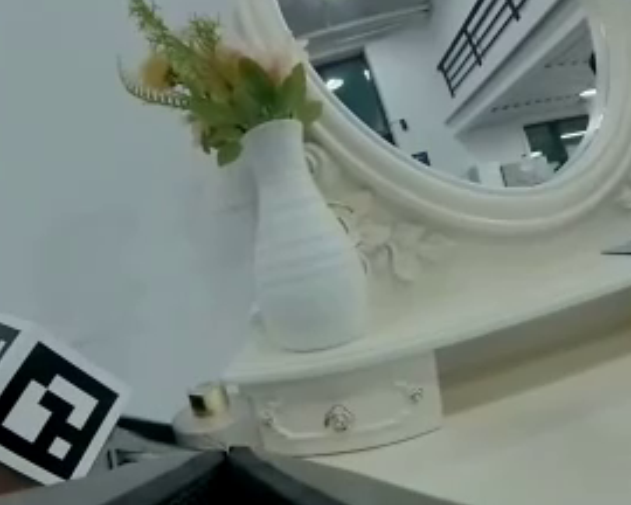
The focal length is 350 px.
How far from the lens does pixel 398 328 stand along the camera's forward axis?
0.311 meters

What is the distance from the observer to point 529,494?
189 mm

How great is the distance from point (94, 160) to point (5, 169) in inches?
7.52

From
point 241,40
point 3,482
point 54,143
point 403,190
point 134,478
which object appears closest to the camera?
point 134,478

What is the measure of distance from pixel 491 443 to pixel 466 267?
19.1 cm

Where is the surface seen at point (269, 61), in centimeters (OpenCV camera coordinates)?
(-3.3, -16.2, 28.2)

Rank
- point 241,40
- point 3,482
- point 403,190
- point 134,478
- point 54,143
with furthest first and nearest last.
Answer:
point 54,143 → point 403,190 → point 241,40 → point 3,482 → point 134,478

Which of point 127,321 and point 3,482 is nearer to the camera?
point 3,482

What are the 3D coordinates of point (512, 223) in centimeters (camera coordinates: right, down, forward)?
(21.7, -3.3, 38.2)

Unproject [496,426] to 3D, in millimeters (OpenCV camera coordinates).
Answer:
(156, 140, 273)

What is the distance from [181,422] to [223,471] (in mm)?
174

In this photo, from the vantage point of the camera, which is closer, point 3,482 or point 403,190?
point 3,482

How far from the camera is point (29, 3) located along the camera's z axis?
435 millimetres

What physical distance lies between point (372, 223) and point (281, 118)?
157mm

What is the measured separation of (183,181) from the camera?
1.461ft

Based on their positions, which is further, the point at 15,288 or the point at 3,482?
the point at 15,288

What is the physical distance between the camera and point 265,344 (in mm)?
340

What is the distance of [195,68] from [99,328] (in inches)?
15.44

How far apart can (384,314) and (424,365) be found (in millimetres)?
81

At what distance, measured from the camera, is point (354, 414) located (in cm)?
27.4

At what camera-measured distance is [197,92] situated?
0.285m

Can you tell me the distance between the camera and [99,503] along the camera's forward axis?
57 millimetres

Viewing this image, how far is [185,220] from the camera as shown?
1.464ft
